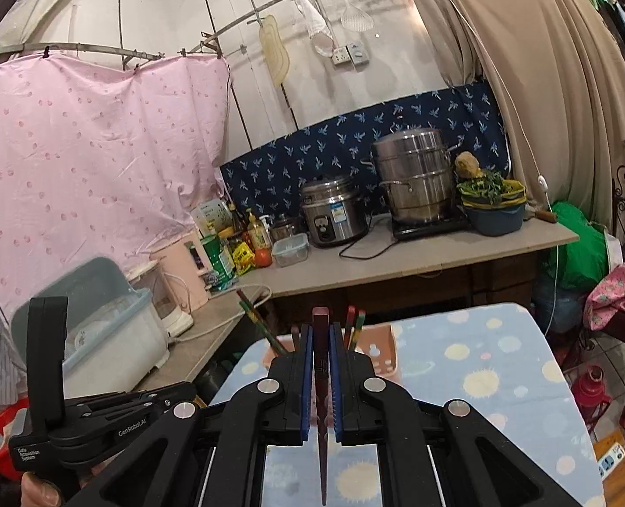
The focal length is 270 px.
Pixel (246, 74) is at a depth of 49 inches.
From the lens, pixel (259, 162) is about 53 inches away.
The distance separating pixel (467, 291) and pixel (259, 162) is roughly 45 inches.
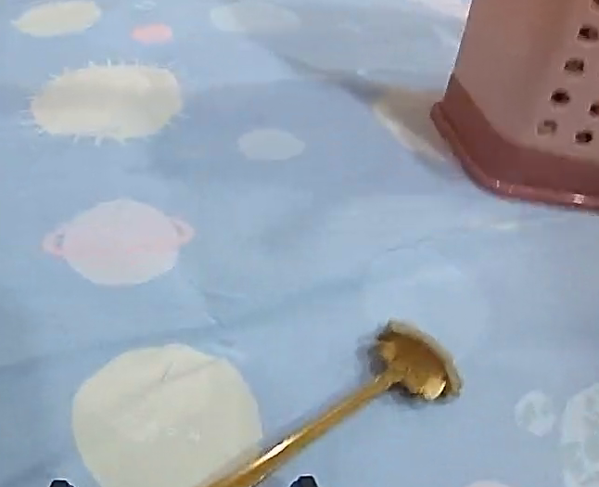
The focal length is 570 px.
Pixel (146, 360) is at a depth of 6 inches.
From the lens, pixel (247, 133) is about 8 inches away.
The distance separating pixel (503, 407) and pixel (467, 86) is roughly 5 inches.
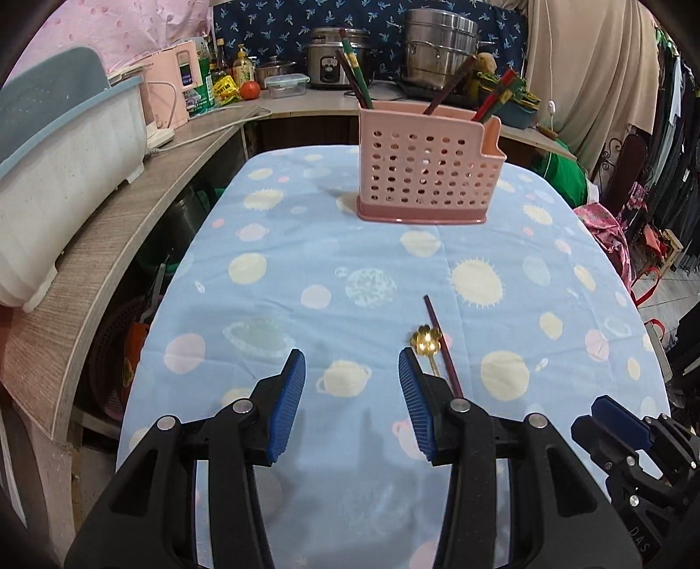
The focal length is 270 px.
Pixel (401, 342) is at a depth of 9 inches.
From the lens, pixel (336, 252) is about 12 inches away.
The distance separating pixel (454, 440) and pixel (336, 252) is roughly 10 inches.
